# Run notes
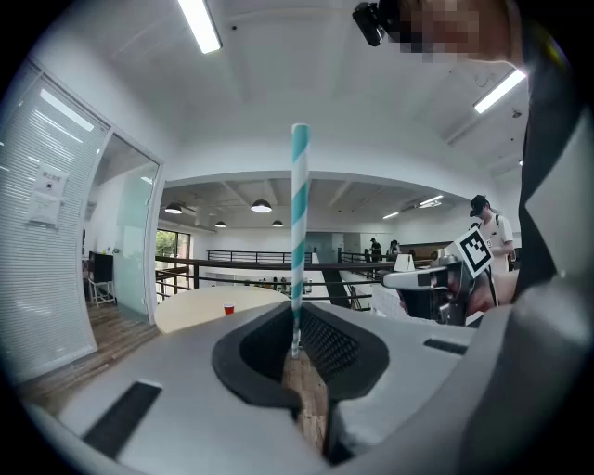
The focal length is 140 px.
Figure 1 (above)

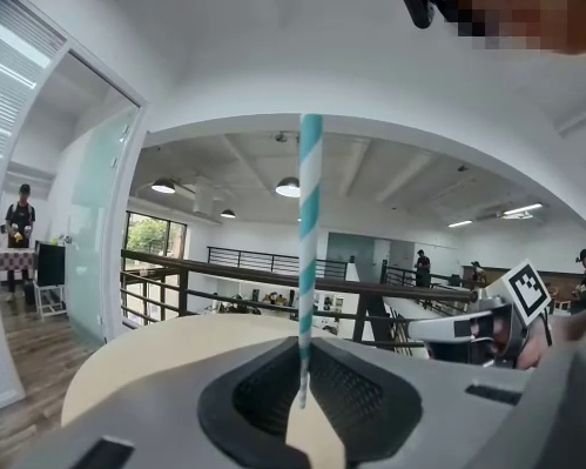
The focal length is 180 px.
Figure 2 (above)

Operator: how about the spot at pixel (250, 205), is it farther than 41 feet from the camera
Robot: no
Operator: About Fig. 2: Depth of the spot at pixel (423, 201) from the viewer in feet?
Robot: roughly 17 feet
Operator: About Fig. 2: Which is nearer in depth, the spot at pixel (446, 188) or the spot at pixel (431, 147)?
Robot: the spot at pixel (431, 147)
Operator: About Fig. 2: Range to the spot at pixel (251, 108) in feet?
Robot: roughly 4 feet
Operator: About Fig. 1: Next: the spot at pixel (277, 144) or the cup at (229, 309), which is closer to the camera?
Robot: the cup at (229, 309)
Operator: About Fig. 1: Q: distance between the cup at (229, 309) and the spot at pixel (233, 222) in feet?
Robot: roughly 23 feet
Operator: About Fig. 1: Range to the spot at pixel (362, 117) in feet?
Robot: roughly 6 feet
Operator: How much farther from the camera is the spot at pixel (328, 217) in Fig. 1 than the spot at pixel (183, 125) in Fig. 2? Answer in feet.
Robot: 20 feet
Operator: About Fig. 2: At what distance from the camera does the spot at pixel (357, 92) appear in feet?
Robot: roughly 4 feet
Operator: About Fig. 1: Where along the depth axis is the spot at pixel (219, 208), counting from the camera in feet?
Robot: roughly 20 feet
